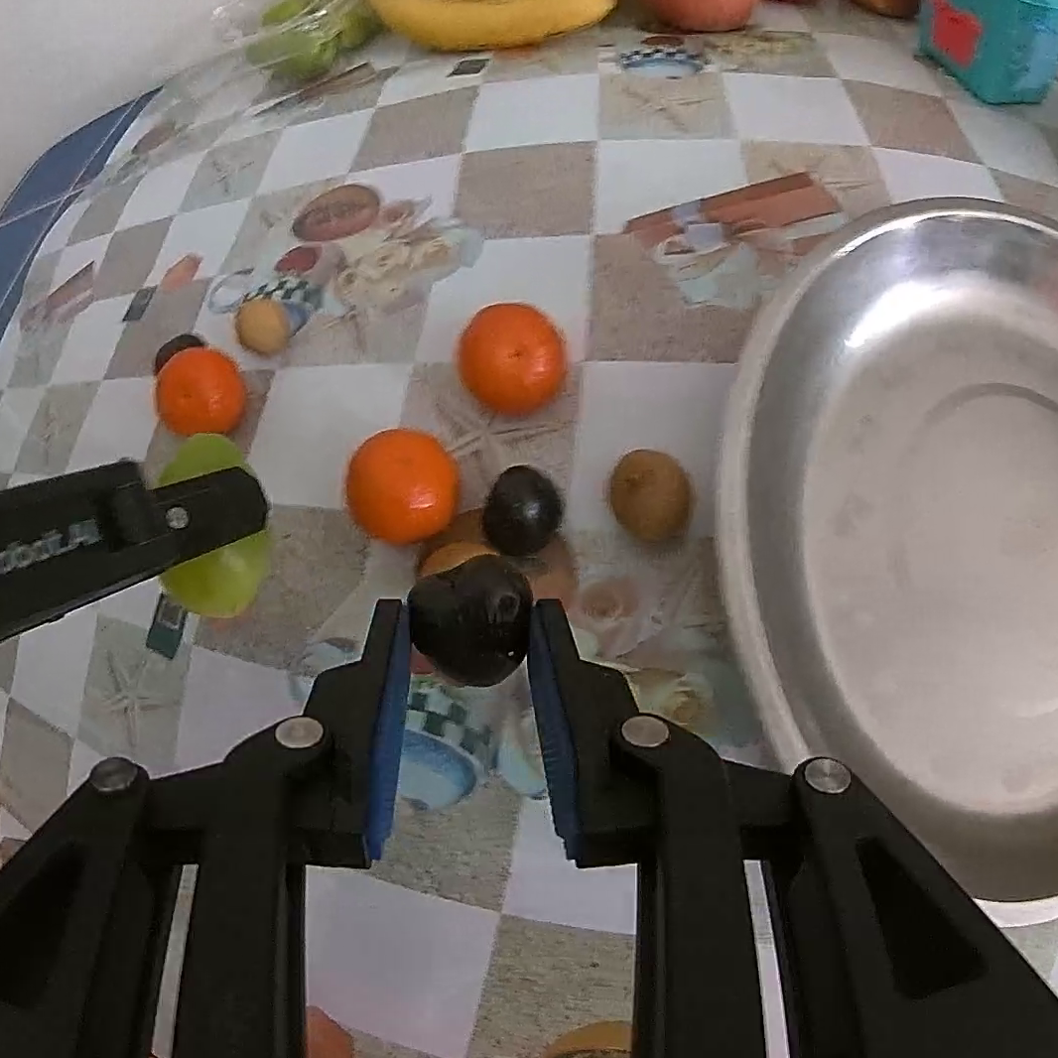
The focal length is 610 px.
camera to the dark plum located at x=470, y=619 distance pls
I'd say 121 millimetres.
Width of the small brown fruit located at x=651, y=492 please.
My estimate is 25 millimetres.
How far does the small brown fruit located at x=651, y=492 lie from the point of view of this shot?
It's 162 millimetres away.
